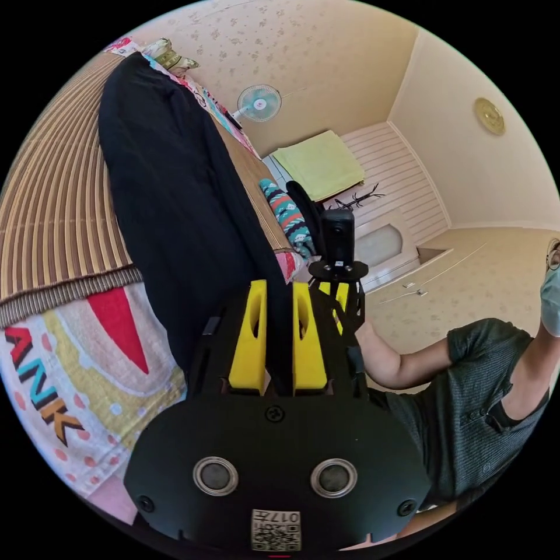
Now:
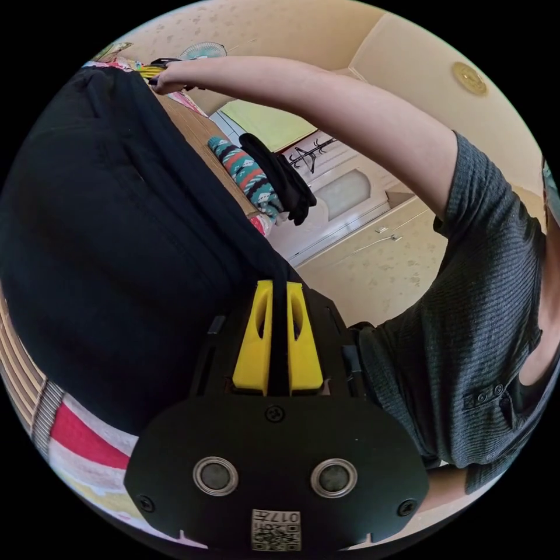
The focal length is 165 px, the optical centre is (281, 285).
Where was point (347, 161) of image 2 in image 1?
[381, 215]
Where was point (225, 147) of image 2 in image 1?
[273, 190]
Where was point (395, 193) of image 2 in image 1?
[426, 249]
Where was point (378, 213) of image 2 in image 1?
[408, 268]
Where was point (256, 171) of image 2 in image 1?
[296, 214]
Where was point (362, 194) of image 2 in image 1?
[394, 249]
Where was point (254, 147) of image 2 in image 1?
[297, 193]
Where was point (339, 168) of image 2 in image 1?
[373, 222]
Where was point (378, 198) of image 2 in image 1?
[409, 254]
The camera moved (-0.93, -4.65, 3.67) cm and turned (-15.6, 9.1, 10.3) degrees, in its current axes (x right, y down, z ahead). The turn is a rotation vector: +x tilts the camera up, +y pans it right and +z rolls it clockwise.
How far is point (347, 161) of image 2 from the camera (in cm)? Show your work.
Match in image 1: (381, 215)
Lens distortion: too large to triangulate
Estimated depth ≈ 198.0 cm
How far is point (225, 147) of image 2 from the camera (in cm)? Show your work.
Match in image 1: (273, 190)
Lens distortion: too large to triangulate
Estimated depth ≈ 49.7 cm
